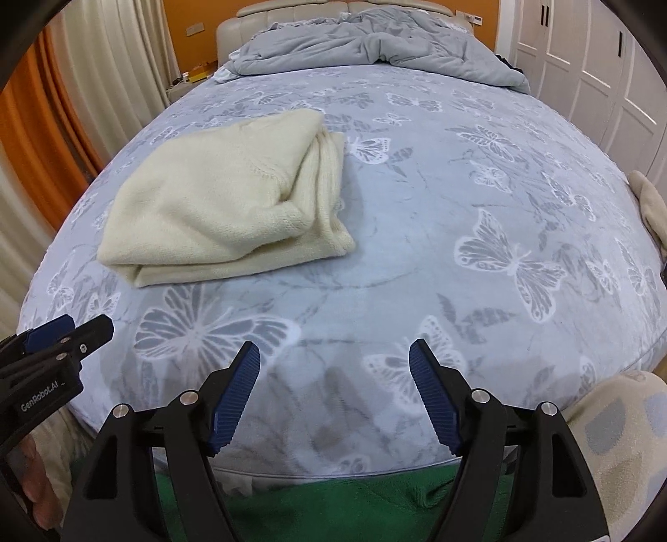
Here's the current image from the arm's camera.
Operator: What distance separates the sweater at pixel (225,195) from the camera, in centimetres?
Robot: 19.0 cm, roughly.
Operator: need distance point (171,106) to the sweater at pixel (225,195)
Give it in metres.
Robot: My estimate is 0.999 m.
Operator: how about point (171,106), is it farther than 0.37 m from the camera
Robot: yes
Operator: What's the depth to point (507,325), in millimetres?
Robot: 177 mm.
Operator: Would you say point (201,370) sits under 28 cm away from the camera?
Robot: yes
